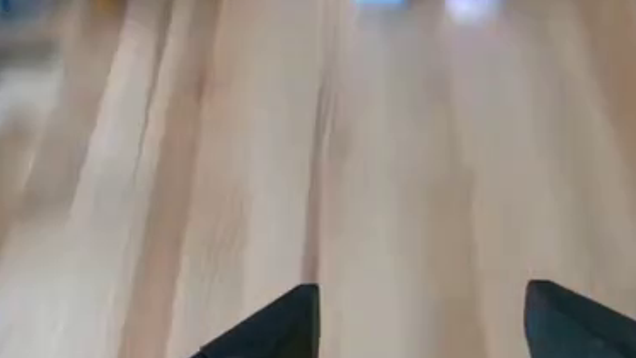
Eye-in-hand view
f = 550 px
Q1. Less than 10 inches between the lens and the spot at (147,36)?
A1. No.

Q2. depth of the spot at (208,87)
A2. Roughly 17 inches.

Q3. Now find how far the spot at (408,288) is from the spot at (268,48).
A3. Roughly 9 inches.

